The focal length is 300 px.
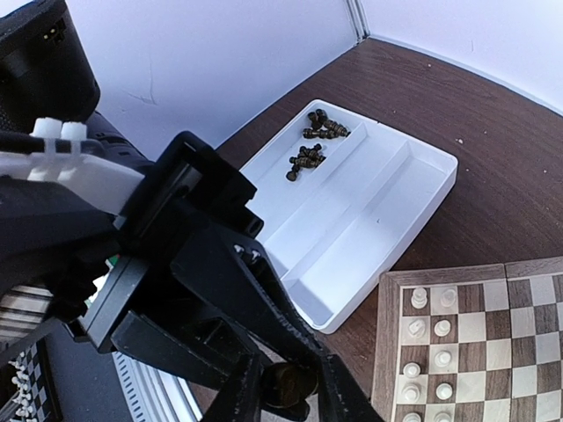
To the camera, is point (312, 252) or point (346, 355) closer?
point (346, 355)

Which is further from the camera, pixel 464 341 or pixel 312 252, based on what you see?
pixel 312 252

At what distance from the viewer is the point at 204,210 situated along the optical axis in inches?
4.60

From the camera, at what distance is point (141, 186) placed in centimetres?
9.9

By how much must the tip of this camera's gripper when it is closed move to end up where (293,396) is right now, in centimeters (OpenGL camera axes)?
(0.1, -1.1, 0.1)

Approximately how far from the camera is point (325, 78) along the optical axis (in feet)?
1.932

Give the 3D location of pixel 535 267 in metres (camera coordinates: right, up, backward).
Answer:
(0.269, -0.064, -0.240)

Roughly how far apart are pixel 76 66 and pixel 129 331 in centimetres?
11.2

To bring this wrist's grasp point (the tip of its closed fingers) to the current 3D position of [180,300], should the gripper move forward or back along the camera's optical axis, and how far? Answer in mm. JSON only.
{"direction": "forward", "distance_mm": 24}

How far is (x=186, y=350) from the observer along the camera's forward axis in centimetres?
9.0

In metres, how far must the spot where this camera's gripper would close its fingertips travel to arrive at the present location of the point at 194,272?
0.046

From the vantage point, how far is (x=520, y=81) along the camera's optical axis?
0.388m

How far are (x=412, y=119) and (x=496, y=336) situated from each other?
34.9 cm

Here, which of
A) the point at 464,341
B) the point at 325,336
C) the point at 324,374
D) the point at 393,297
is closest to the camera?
the point at 324,374

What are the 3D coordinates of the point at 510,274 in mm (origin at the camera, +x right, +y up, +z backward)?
(239, -70, -250)

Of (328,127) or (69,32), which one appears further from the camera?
(328,127)

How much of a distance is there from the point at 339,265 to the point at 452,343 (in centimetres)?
16.7

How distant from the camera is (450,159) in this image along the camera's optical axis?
33.4 centimetres

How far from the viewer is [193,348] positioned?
0.300ft

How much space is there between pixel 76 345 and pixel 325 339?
504 mm

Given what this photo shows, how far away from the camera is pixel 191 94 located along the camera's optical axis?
55.2 centimetres

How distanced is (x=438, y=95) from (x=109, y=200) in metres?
0.524

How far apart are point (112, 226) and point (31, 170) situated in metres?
0.025

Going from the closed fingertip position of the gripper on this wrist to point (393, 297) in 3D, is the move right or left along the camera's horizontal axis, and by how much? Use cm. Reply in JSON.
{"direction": "right", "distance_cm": 11.3}

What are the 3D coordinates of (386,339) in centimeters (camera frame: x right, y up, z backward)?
(10.3, -13.5, -27.4)

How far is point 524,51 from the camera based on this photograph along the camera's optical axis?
34.0cm

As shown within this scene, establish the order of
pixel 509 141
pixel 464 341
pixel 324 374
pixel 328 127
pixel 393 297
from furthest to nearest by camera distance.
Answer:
pixel 328 127 → pixel 509 141 → pixel 393 297 → pixel 464 341 → pixel 324 374
